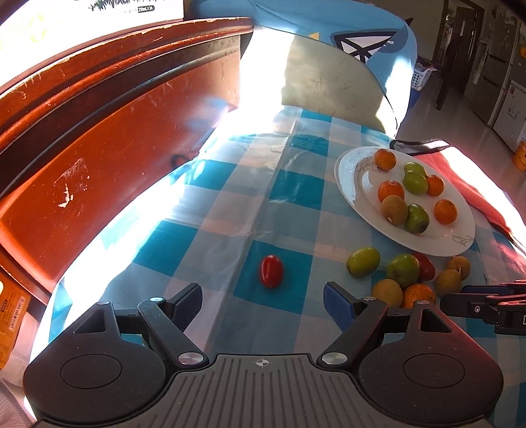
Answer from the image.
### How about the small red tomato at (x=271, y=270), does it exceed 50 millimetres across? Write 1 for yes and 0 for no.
0

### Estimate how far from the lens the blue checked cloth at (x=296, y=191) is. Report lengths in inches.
10.5 inches, roughly.

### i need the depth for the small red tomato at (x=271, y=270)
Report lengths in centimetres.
It's 18.7 centimetres away.

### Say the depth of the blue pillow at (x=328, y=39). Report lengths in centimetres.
About 30.7 centimetres from the camera.

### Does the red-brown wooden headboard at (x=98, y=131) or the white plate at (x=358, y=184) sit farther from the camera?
The white plate lies farther out.

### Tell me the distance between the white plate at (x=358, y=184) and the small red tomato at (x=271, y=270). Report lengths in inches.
Roughly 6.3 inches.

